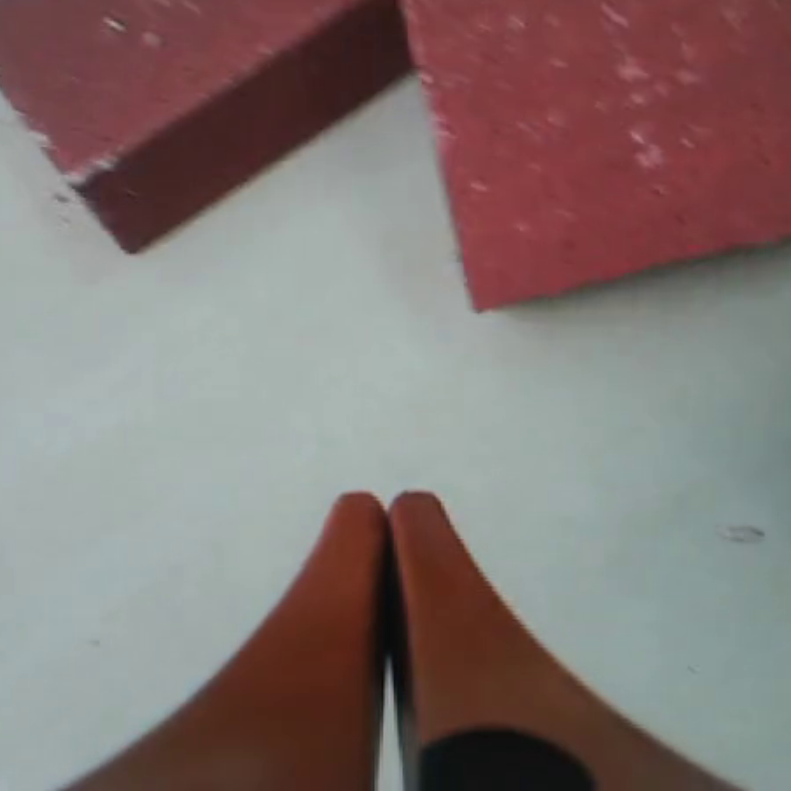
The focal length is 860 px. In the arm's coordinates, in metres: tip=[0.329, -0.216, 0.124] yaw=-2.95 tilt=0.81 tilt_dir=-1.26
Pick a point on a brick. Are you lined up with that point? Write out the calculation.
Brick: at (646, 109)
Where the gripper would land, going straight down: (438, 653)
Gap right in the image ≈ 0.063 m
Gap up in the image ≈ 0.135 m
Image right, in the arm's axes = (cos(yaw), sin(yaw)) = (cos(-2.95), sin(-2.95)) = (-0.982, -0.190)
Image up, in the arm's axes = (-sin(yaw), cos(yaw)) = (0.190, -0.982)
Move = gap right · image right + gap up · image up = 0.063 · (-0.982, -0.190) + 0.135 · (0.190, -0.982) = (-0.036, -0.145) m
Target = tip + move = (0.329, -0.216) + (-0.036, -0.145) = (0.293, -0.361) m
Distance to move = √((-0.036)² + (-0.145)²) = 0.149 m
Lined up (within 0.02 m)? 0.149 ≥ 0.02, so no
